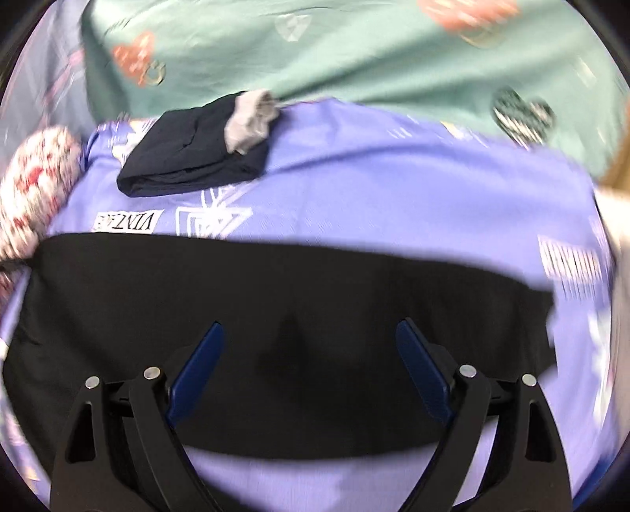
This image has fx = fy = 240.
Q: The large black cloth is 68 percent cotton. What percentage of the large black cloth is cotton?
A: 68 percent
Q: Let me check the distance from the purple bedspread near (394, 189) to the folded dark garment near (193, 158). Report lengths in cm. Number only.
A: 22.9
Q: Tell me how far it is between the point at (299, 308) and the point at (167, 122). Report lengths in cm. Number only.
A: 35.3
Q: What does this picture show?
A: A gripper with two dark fingers is above a bed with a purple printed cover, on which lie a large black cloth and a smaller folded dark cloth bundle.
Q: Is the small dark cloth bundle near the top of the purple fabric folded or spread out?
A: Folded
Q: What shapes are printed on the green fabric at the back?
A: Hearts
